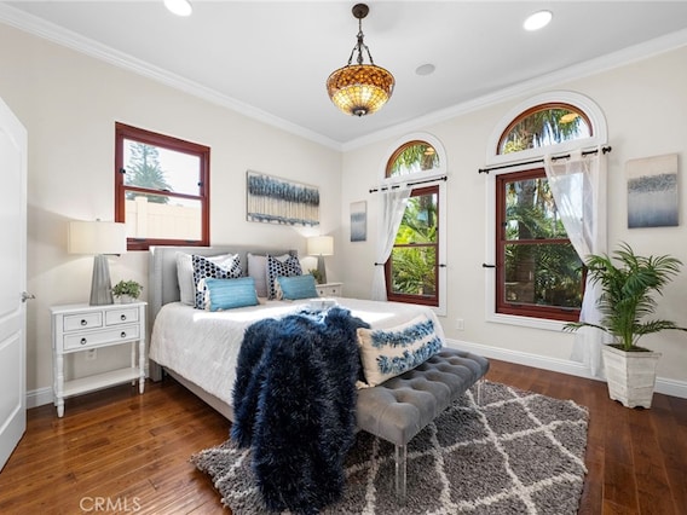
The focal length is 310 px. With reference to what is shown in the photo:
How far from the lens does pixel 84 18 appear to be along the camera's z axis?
237cm

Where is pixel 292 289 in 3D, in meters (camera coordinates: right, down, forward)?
(-0.55, 0.34, 3.30)

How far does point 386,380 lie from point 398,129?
3.64 m

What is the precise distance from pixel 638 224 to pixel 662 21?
5.17 feet

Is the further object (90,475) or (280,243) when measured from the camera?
(280,243)

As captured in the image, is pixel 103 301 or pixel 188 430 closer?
pixel 188 430

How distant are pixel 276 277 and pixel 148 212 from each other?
1410mm

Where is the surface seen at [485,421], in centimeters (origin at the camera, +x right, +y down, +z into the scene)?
(97, 113, 217)

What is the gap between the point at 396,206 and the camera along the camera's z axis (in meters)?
4.35

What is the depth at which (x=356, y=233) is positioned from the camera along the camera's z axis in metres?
4.88

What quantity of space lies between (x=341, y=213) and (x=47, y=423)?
4038 mm

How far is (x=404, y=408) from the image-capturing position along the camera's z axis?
1.50 m

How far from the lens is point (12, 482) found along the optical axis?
155cm

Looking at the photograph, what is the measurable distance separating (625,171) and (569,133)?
646 millimetres

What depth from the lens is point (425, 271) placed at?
4234mm

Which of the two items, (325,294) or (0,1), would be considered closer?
(0,1)

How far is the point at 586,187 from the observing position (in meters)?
2.99

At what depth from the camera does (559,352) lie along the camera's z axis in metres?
3.17

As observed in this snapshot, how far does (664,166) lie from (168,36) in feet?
14.0

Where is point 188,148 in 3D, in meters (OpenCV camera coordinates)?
(-1.67, -1.17, 3.32)

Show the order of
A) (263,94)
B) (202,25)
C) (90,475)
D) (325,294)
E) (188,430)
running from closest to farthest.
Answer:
(90,475) < (188,430) < (202,25) < (263,94) < (325,294)

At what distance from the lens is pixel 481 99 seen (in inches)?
143

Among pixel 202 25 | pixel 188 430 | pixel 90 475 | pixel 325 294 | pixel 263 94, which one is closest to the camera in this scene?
pixel 90 475
